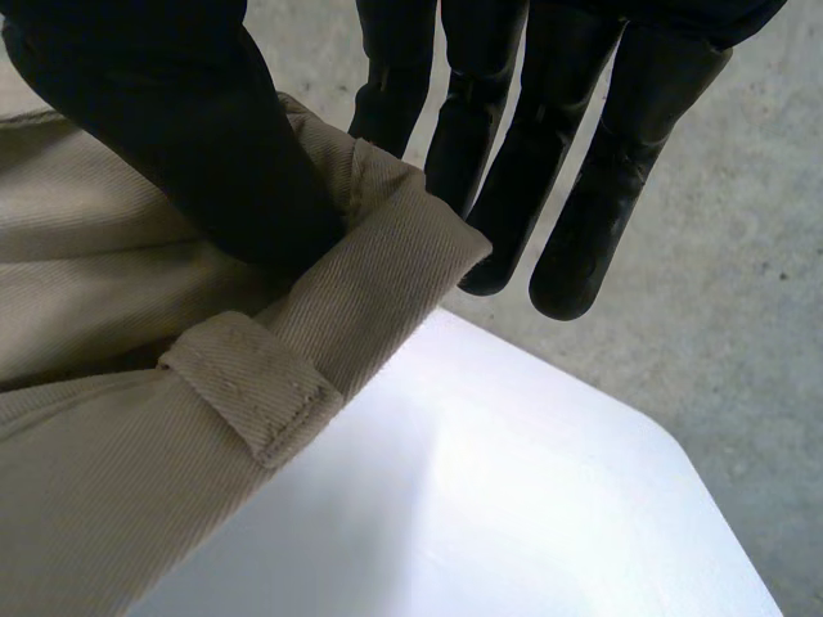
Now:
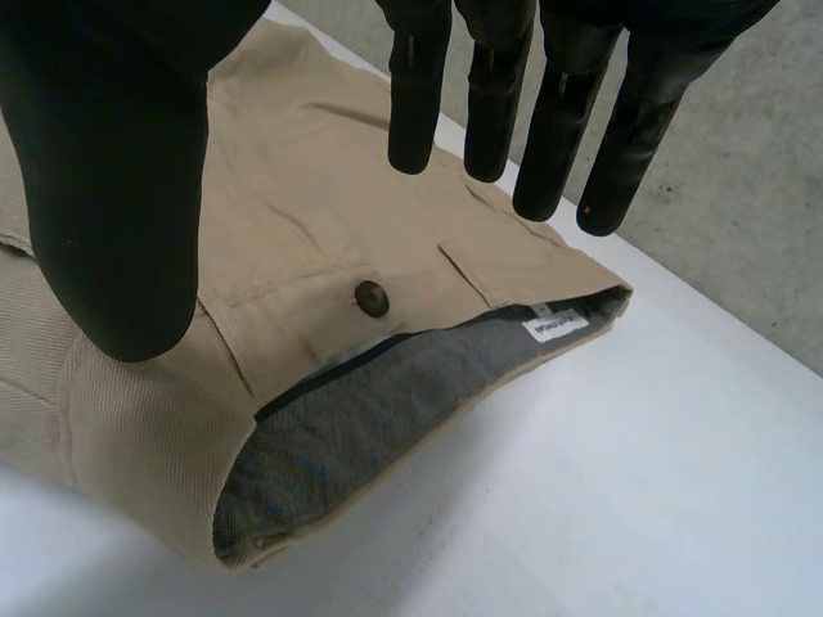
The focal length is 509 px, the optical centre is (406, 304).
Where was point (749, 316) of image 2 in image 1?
[469, 312]
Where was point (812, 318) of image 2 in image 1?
[519, 304]
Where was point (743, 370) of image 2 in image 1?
[463, 379]
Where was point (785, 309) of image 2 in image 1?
[496, 300]
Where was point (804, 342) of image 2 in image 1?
[518, 328]
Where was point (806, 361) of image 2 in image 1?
[523, 345]
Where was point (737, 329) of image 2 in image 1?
[458, 331]
